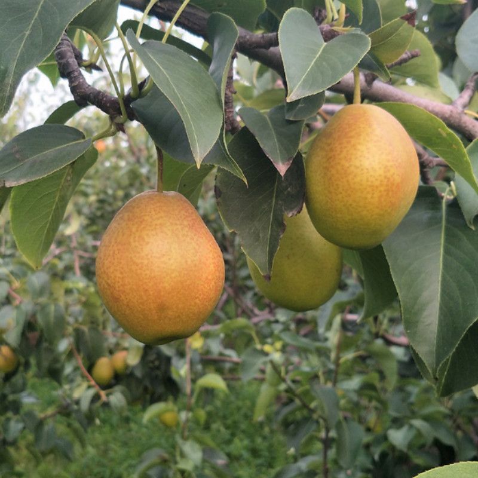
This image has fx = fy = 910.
Query: Does the green leaf seen at <258, 199> stretch wider than 3 centimetres?
Result: Yes
Query: How broad is the yellow pear seen at <159, 268>?
Result: Approx. 7.1 centimetres
Query: How wide is the green pear seen at <301, 267>, so I know how far to open the claw?
Result: Approx. 6.1 centimetres
Query: Can you estimate how long the green leaf seen at <258, 199> is?
Result: Approx. 8.1 centimetres
Query: Tell me the distance between the green pear seen at <301, 267> and the green leaf seen at <258, 199>.
Result: Approx. 7.2 centimetres
